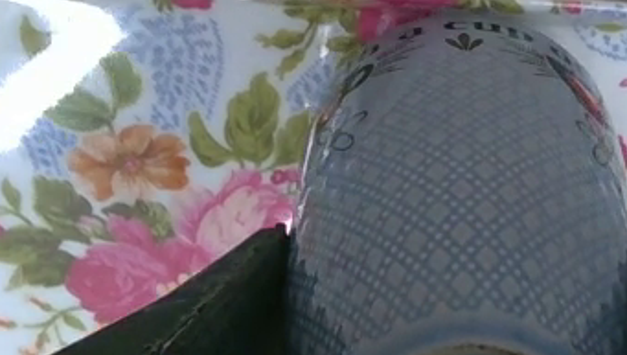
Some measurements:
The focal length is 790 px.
nearer the camera, the spot at (67, 256) or the spot at (581, 96)	The spot at (581, 96)
depth of the spot at (238, 291)	0.12 metres
the spot at (581, 96) → the spot at (238, 291) length	0.07 metres
distant one of the spot at (98, 170), the spot at (116, 330)	The spot at (98, 170)
depth of the spot at (361, 284)	0.11 metres
range the spot at (98, 170) to the spot at (116, 330)	0.10 metres
viewer distance to the spot at (92, 341)	0.10 metres
